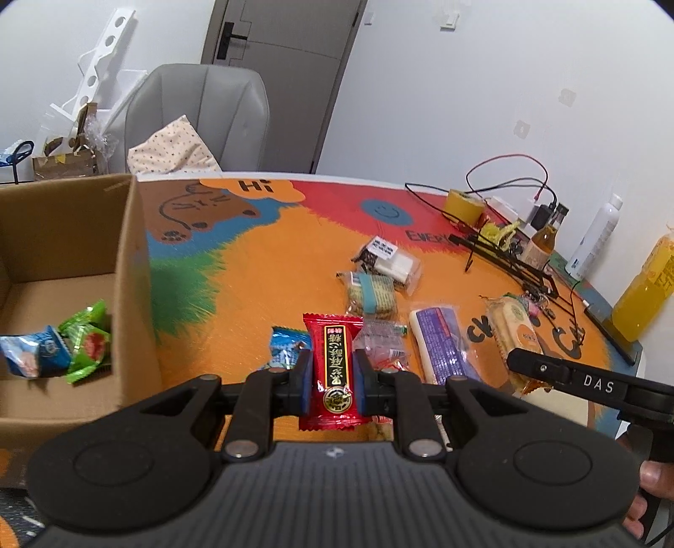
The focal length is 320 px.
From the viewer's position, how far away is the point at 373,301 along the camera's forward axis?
291 mm

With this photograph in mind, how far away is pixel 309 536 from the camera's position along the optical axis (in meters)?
0.04

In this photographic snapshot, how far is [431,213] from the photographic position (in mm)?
581

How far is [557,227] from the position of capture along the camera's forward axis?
475mm

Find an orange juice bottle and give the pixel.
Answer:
[644, 290]

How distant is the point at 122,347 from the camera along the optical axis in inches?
4.03

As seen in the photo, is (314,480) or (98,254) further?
(98,254)

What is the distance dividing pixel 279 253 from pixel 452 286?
8.81 inches

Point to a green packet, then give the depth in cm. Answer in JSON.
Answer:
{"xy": [88, 341], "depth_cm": 16.1}

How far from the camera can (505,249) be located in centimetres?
51.3

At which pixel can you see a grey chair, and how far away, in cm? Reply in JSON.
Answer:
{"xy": [202, 118], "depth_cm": 86.5}

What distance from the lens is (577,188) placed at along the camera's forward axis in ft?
2.14

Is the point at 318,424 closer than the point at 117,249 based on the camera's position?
Yes

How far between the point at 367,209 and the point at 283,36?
1.61m

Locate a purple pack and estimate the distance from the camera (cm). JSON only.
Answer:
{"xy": [439, 343], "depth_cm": 26.4}

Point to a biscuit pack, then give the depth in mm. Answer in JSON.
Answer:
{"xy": [372, 293], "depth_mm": 299}

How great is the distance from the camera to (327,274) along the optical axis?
1.120 feet

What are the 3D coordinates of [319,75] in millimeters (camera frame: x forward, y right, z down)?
(1654, -89, -1286)

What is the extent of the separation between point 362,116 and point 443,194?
108.2 cm

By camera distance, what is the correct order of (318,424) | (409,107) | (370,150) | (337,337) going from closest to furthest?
(318,424), (337,337), (409,107), (370,150)

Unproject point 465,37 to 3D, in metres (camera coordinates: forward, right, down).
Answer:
(0.874, 0.516, -0.963)

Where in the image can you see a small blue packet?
(287, 343)

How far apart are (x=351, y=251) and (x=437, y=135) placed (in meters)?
0.98
